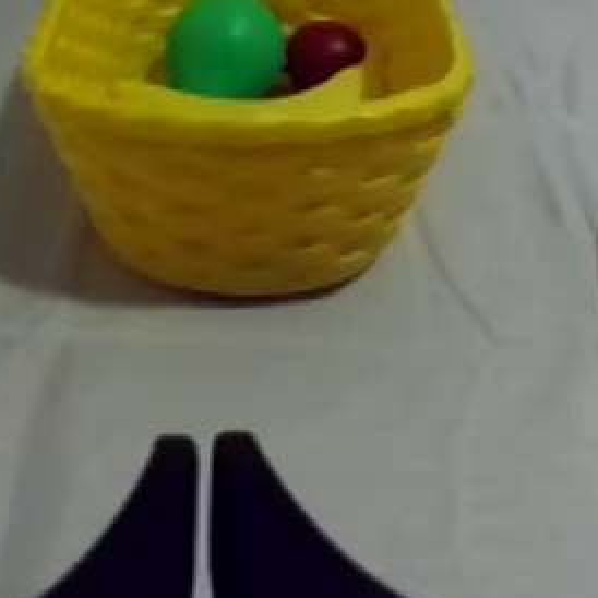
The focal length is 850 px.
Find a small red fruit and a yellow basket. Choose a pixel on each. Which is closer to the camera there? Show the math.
Small red fruit: pixel (326, 46), depth ≈ 46.4 cm
Yellow basket: pixel (247, 186), depth ≈ 32.4 cm
Compare the depths: 32.4 < 46.4
Closer: yellow basket
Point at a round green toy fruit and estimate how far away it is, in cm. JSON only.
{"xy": [223, 42], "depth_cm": 45.2}
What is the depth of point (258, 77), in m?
0.458
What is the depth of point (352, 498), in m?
0.306
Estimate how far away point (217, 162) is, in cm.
31.7
